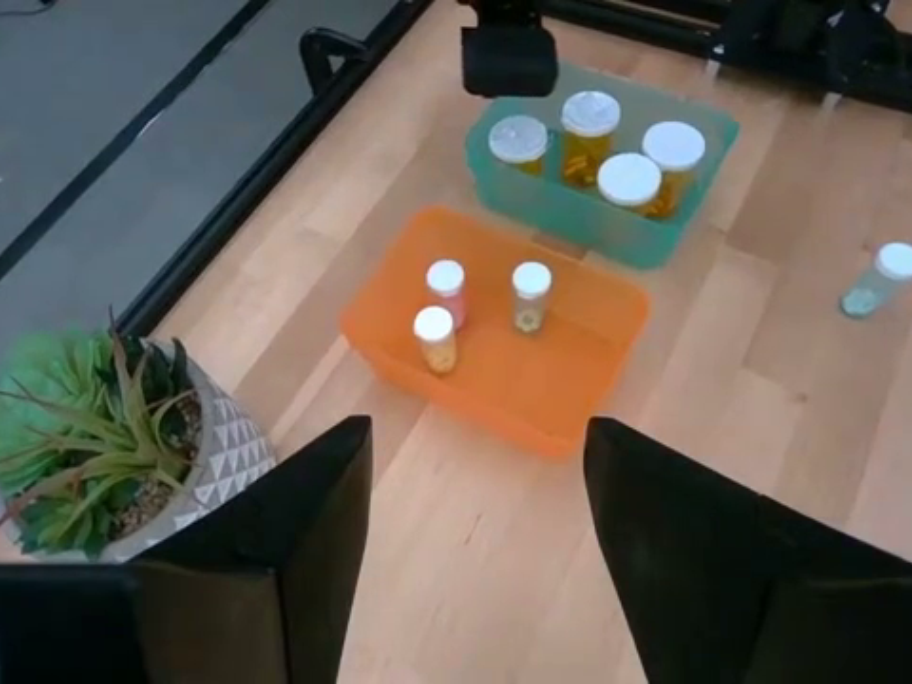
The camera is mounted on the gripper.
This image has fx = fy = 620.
Q: Which horizontal direction does the orange bin @ (527, 382) take toward the round white cap @ (675, 143) in this image, right or left?
A: Right
Q: Is the small white-capped medicine bottle @ (899, 265) to the left or right of the orange bin @ (527, 382) in the image?
A: Right
Q: On the screen, which way vertically is the small white-capped medicine bottle @ (899, 265) from the round white cap @ (675, 143)? Up or down?
A: Down
Q: To get the orange bin @ (527, 382) onto the small white-capped medicine bottle @ (899, 265), is the required image direction down or up?
A: Up
